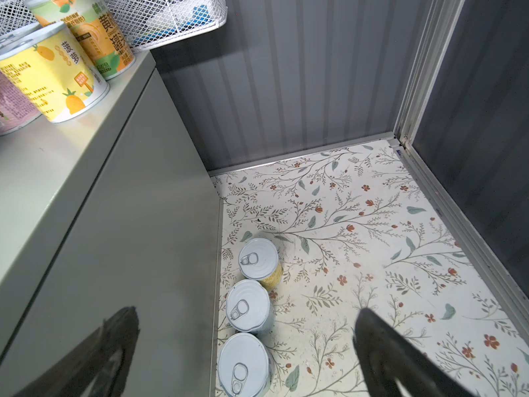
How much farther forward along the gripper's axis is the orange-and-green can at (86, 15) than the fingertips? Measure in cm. 23.5
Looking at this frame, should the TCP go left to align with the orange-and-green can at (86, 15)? yes
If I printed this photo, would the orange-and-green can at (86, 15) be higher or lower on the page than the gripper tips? higher
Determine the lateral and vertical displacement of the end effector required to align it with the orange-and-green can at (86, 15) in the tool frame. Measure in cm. left 16.8; up 14.0
